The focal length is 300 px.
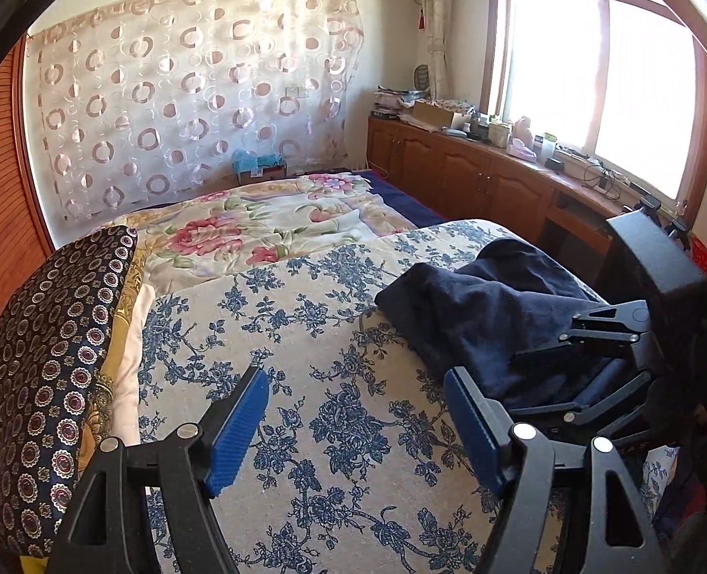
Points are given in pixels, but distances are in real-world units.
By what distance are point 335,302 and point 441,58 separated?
2172mm

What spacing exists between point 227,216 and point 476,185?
1246mm

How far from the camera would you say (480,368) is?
20.7cm

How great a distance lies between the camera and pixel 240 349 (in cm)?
23.2

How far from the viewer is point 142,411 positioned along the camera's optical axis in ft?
0.556

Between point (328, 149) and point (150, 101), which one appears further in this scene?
point (328, 149)

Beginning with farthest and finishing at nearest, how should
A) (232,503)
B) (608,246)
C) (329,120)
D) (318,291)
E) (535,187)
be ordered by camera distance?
1. (329,120)
2. (535,187)
3. (608,246)
4. (318,291)
5. (232,503)

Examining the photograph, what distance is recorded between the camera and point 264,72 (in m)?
1.444

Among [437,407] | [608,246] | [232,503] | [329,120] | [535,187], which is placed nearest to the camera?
[232,503]

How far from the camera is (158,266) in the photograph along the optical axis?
748mm

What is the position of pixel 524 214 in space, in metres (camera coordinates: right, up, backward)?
(0.833, 0.363, -1.255)

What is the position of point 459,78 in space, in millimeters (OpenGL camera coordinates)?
(740, 1480, -1612)

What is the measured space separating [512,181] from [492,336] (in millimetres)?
1349

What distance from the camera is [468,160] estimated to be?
1.437 meters

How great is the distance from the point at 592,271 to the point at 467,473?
1.640m

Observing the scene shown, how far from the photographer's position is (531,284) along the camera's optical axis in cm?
29.7

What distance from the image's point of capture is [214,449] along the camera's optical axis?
2.54 inches

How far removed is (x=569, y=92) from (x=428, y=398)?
6.350ft

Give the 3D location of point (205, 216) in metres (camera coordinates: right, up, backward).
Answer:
(-0.562, 0.272, -1.015)

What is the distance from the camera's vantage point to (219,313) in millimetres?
264

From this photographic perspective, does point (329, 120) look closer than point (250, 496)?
No

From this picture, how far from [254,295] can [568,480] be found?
28.8 centimetres

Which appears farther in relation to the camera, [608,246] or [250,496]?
[608,246]
